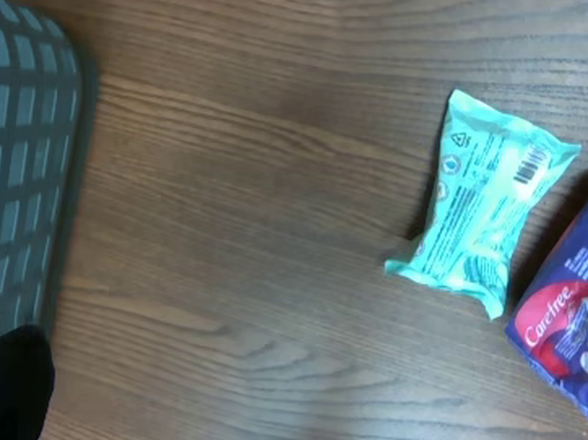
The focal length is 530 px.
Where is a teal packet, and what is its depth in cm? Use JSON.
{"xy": [505, 159], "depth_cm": 32.7}
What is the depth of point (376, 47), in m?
0.358
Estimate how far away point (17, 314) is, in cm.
35.0
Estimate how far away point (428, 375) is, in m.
0.378
